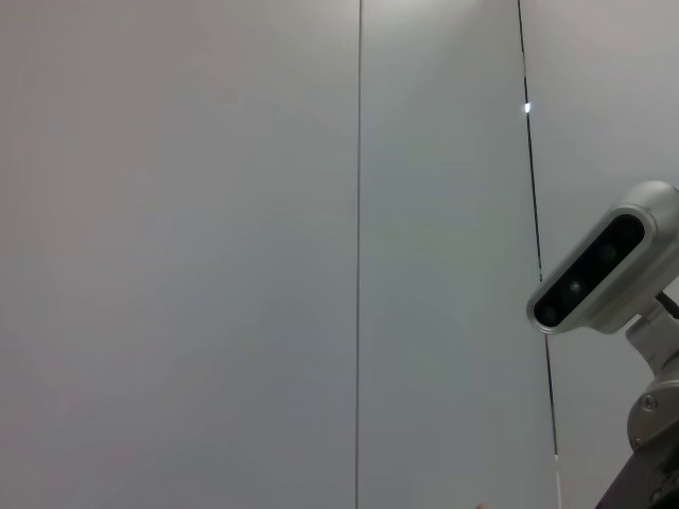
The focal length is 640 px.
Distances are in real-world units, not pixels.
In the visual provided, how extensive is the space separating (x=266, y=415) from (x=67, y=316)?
18.5cm

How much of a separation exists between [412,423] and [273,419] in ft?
0.62

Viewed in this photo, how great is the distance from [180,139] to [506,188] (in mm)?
525

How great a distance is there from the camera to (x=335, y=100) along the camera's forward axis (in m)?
0.66

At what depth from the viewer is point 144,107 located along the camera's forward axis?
49.5cm

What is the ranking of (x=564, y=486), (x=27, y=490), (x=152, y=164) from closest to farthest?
(x=27, y=490)
(x=152, y=164)
(x=564, y=486)

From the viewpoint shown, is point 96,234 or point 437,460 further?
point 437,460

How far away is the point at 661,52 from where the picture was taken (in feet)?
2.64

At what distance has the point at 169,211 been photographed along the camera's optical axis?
495mm

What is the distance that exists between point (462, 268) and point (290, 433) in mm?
333

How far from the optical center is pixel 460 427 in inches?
28.83

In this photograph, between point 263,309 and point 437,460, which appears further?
point 437,460

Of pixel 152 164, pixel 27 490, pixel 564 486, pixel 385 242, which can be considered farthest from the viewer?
pixel 564 486

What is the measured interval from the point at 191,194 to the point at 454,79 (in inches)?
18.20

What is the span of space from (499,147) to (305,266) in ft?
1.41

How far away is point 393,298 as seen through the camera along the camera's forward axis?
680 mm

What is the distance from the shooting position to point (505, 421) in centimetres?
80.3

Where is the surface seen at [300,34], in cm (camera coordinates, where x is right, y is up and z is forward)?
(-3.1, 21.9, 63.8)

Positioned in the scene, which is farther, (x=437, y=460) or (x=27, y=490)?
(x=437, y=460)

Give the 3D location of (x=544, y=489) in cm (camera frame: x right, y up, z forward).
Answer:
(27.3, -30.0, 84.1)

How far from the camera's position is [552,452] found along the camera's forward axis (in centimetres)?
87.1

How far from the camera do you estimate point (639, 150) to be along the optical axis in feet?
2.68

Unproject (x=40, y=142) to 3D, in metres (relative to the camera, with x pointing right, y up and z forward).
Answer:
(-0.193, 0.076, 0.433)
